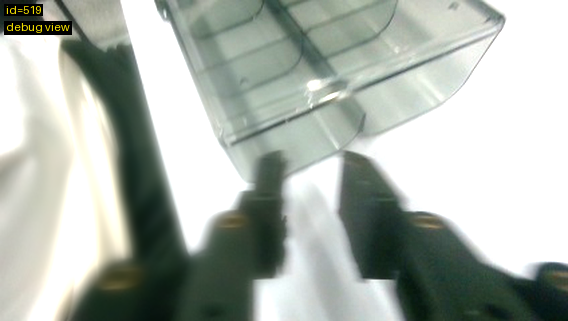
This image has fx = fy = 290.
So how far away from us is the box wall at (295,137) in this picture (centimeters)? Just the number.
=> 11.2
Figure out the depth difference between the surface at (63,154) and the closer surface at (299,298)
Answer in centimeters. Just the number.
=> 6.7
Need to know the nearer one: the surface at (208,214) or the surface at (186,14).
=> surface at (208,214)
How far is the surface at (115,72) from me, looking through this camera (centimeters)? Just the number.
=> 26.0
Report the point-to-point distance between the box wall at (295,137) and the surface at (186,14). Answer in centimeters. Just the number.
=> 15.4
